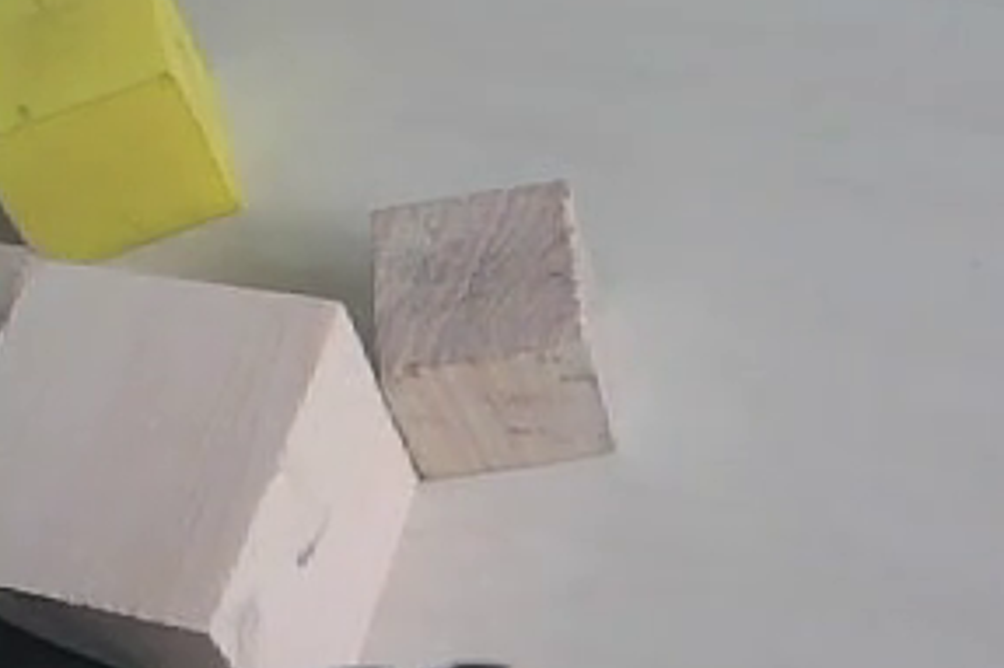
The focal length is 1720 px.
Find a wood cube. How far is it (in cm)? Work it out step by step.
Position in the image: (173, 480)
Opposite edges: (95, 656), (277, 293)
Size in the image = √((277 - 95)² + (656 - 293)²) = 406 px
Real size ≈ 8.8 cm
Depth = focal length × real size / size in the image = 1720 × 8.8 / 406 = 37.3 cm
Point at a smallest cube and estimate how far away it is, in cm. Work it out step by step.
Position in the image: (491, 386)
Opposite edges: (465, 198), (504, 468)
Size in the image = √((504 - 465)² + (468 - 198)²) = 273 px
Real size ≈ 6.8 cm
Depth = focal length × real size / size in the image = 1720 × 6.8 / 273 = 42.8 cm
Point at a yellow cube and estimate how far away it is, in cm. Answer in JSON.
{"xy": [78, 71], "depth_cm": 46.5}
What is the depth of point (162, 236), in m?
0.51
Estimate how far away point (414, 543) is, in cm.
43.1
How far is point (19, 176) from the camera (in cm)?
47.5
